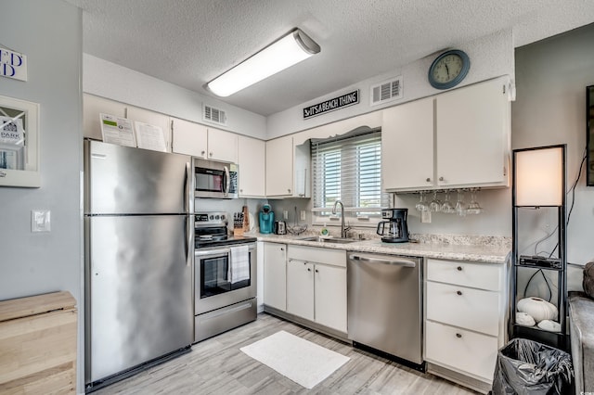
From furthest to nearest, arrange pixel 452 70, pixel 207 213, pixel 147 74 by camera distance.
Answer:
pixel 207 213, pixel 147 74, pixel 452 70

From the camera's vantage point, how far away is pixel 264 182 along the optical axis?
3.85 m

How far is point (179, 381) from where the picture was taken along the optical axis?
2.01 metres

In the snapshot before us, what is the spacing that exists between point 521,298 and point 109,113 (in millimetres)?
3872

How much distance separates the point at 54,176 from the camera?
1.66 meters

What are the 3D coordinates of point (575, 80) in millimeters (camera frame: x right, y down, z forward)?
(2131, -897, 2109)

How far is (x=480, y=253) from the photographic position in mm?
1916

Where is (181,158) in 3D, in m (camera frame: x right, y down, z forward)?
(-1.01, -0.35, 2.42)

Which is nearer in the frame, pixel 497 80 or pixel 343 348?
pixel 497 80

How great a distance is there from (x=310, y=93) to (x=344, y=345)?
264 centimetres

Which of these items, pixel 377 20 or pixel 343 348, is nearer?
pixel 377 20

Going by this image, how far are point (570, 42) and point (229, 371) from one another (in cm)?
366

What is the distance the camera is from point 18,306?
53.9 inches

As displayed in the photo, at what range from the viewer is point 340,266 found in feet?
8.45

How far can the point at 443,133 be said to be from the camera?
7.48 ft

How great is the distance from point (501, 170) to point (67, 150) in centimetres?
295

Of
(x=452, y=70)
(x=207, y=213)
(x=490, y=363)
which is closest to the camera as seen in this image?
(x=490, y=363)

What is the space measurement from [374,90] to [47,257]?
2893 mm

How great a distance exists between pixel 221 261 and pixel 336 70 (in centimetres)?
218

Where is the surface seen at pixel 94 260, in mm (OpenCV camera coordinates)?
(-1424, 440, 1939)

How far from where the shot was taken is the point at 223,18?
75.4 inches

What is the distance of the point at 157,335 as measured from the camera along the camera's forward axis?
224cm

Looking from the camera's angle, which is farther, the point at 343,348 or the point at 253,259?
the point at 253,259
